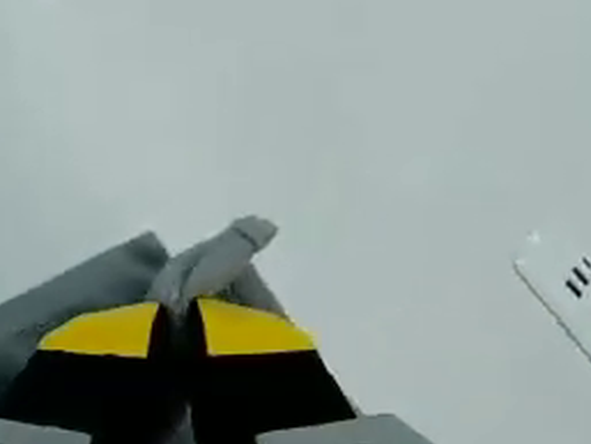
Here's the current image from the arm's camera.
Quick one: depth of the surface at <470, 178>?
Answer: 0.256 m
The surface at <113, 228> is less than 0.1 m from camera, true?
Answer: no
